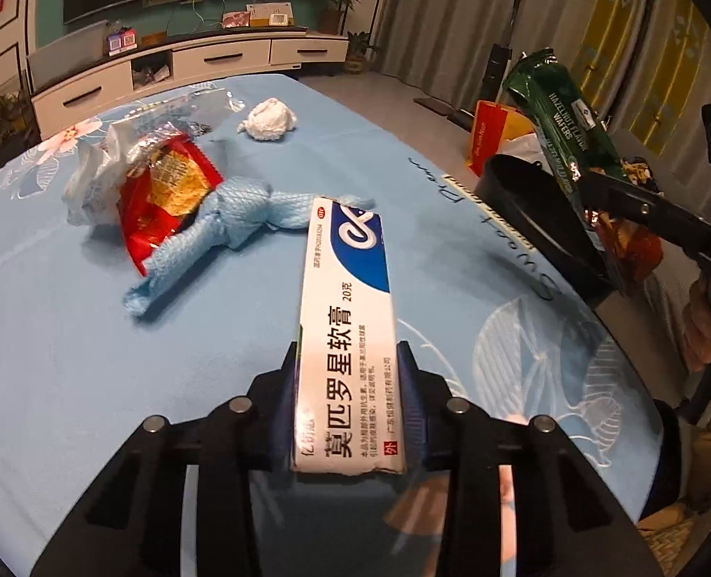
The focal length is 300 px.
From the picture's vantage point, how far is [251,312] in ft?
0.455

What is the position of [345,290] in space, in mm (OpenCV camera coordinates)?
(-4, 1, 127)

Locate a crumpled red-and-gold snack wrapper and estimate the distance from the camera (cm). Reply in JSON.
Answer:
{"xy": [167, 193], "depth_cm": 15.2}

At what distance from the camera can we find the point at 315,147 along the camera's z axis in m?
0.241

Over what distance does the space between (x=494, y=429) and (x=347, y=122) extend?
12.35 inches

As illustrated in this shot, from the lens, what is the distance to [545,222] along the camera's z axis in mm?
372

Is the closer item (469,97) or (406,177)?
(406,177)

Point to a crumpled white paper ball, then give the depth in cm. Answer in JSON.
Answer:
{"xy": [268, 121], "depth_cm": 21.9}

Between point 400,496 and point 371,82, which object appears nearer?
point 400,496

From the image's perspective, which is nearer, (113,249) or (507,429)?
(507,429)

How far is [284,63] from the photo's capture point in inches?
55.97

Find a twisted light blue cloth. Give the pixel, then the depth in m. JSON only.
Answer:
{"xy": [215, 227], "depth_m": 0.139}

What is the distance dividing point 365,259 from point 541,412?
13.3cm

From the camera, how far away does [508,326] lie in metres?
0.166

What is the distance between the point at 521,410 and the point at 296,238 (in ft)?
0.539

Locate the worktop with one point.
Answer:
(72, 352)

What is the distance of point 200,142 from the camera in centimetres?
22.1

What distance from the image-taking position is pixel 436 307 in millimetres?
163

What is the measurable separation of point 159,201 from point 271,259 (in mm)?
85

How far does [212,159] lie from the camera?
8.13 inches

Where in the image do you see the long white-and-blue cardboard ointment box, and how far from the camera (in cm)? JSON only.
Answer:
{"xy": [345, 328], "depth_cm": 11.7}

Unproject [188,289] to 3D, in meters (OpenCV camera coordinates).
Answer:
(-0.087, 0.001, 0.137)

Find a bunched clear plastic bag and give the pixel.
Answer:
(95,179)
